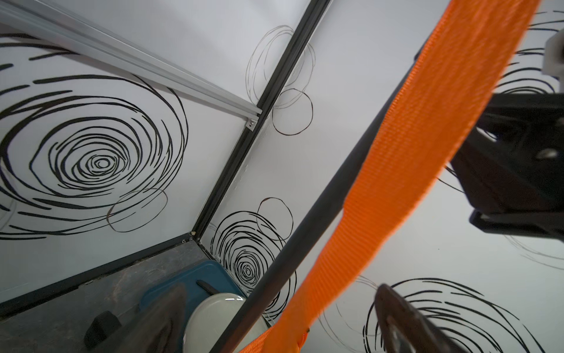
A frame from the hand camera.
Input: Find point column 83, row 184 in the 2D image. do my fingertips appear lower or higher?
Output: lower
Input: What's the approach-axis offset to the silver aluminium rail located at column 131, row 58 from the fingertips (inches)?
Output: 8.9 inches
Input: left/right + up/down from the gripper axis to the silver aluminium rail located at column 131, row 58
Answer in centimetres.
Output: left: 18.9 centimetres, then up: 10.3 centimetres
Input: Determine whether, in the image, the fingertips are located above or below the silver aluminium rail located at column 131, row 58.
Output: below
